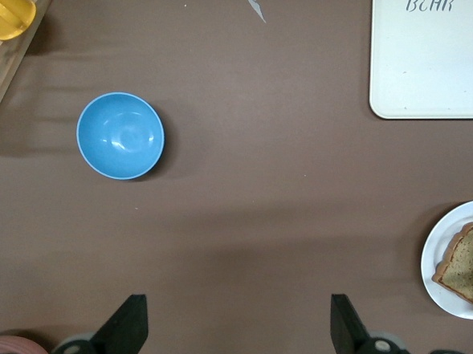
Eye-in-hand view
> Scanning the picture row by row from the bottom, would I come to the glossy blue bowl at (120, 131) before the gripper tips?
No.
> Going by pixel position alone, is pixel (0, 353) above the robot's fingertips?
No.
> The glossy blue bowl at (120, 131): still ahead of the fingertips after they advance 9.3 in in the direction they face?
Yes
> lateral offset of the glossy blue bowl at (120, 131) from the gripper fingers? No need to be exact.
From here, 22 cm left.
